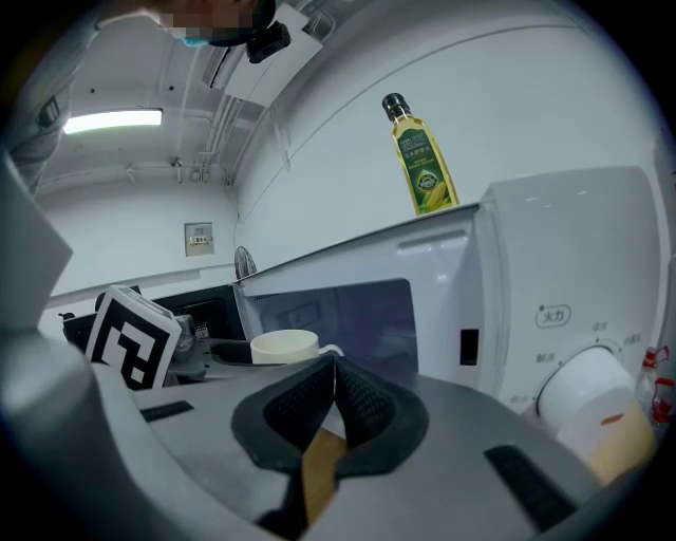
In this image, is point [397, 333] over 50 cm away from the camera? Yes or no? no
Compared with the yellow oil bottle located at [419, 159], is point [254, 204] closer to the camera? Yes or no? no
